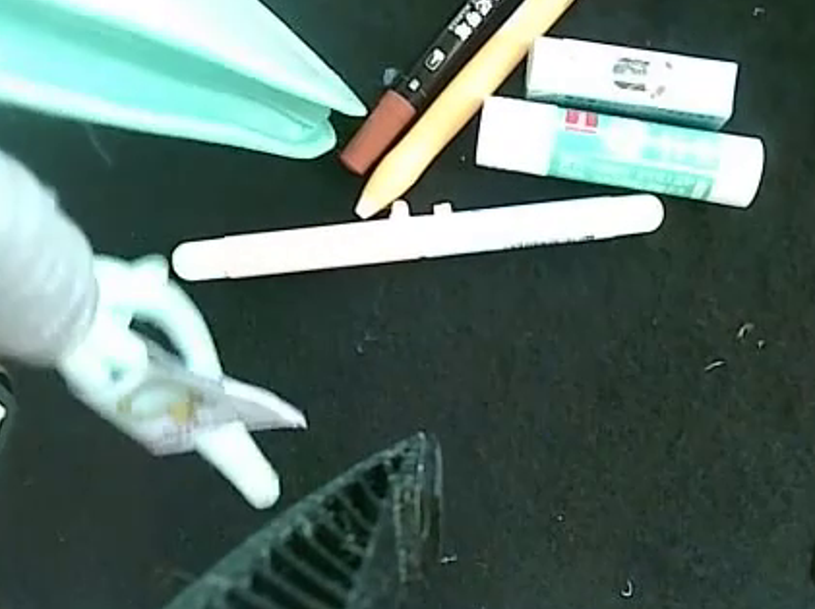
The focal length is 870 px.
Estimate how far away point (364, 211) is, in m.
0.269
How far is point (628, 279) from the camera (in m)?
0.276
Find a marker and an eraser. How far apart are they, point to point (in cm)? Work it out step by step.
Marker: at (473, 12), depth ≈ 27.6 cm
Eraser: at (632, 80), depth ≈ 27.2 cm
Offset across the image ≈ 5.4 cm
Depth offset = 27.6 − 27.2 = 0.4 cm
Straight-line distance = √(offset across the image² + depth offset²) = √(5.4² + 0.4²) = 5.4 cm
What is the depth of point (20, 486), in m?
0.261
